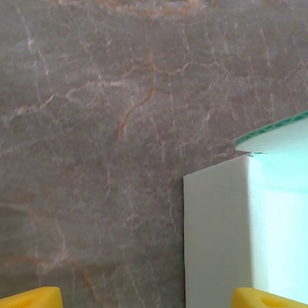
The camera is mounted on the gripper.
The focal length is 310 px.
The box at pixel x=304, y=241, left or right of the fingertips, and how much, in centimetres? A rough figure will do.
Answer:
9 right
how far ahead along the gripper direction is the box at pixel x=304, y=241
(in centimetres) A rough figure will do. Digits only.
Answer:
7
